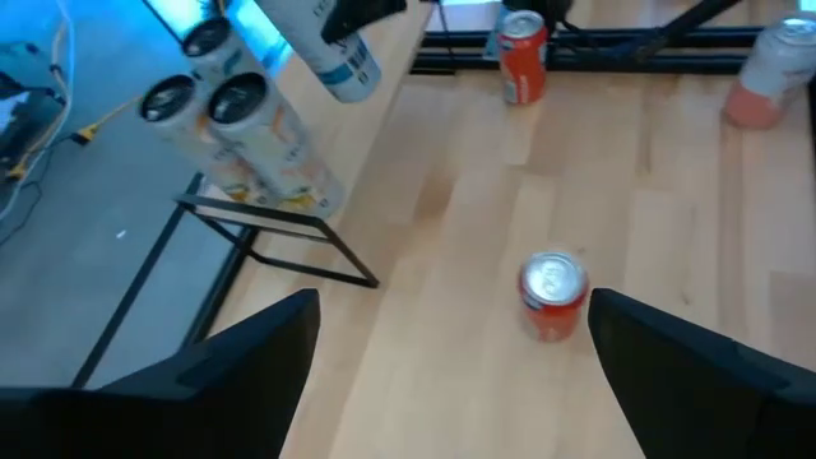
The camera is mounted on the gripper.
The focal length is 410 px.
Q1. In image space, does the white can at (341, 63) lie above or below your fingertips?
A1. The white can at (341, 63) appears above the fingertips in the picture.

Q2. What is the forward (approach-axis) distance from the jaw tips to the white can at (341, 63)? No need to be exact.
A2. The along-axis distance from the fingertips to the white can at (341, 63) works out to 30 cm.

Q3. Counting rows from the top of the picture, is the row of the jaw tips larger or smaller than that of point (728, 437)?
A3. The row number is smaller for the jaw tips.

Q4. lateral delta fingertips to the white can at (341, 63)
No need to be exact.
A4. Measured sideways from the fingers, the position of the white can at (341, 63) is 7 cm left.

